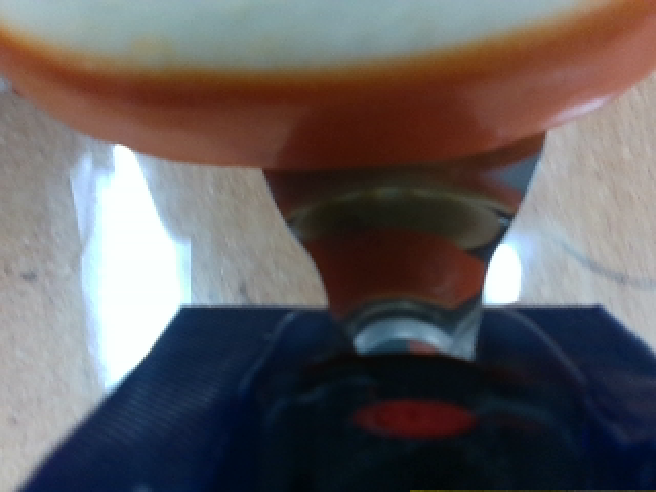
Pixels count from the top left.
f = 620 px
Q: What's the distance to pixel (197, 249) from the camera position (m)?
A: Approximately 0.259 m
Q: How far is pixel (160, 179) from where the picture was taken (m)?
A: Approximately 0.261 m
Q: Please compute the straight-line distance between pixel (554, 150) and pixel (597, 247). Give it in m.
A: Approximately 0.042 m
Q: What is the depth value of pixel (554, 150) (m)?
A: Approximately 0.254 m
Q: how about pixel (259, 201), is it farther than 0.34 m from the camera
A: No
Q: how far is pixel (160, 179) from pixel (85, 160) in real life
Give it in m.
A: Approximately 0.033 m
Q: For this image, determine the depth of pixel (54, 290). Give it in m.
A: Approximately 0.261 m
